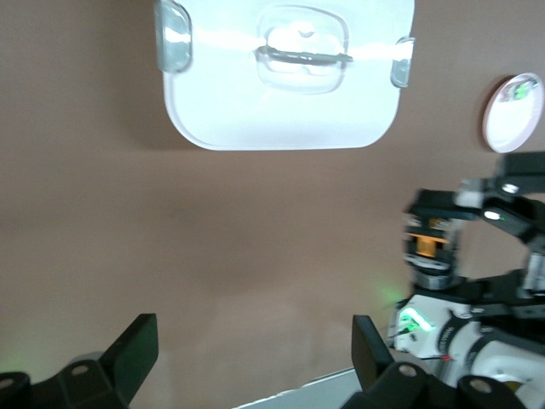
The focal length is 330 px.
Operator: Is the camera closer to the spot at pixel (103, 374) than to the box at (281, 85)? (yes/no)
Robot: Yes.
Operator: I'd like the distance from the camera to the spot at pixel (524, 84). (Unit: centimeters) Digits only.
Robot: 74.7
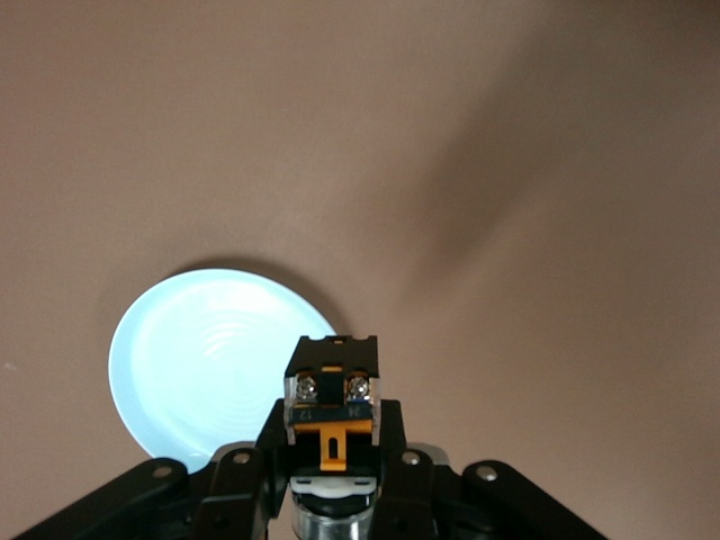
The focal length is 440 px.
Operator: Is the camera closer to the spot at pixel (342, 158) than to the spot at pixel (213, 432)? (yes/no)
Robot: Yes.
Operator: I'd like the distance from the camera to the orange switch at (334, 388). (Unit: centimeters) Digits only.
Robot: 12.4
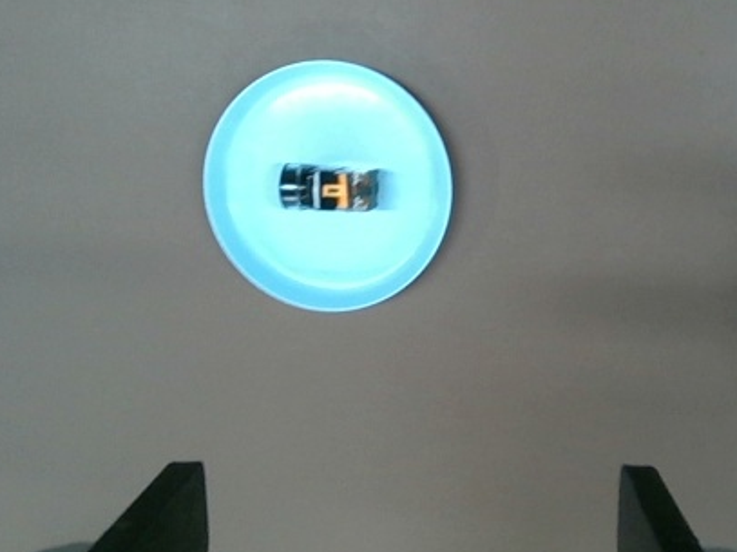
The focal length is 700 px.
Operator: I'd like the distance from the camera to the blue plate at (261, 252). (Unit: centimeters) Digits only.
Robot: 55.3
